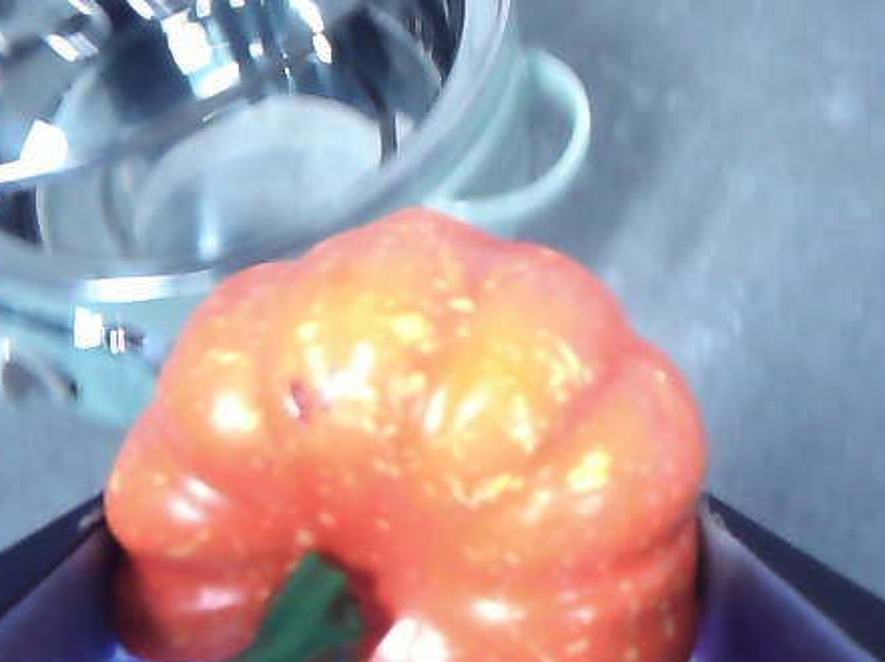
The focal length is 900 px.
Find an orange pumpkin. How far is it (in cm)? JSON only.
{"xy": [418, 518], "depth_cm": 9.3}
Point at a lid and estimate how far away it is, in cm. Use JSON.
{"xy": [91, 39], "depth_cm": 42.6}
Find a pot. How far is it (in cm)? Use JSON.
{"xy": [352, 155], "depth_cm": 42.3}
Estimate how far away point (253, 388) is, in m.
0.097
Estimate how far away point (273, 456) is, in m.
0.095
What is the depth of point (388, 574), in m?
0.096
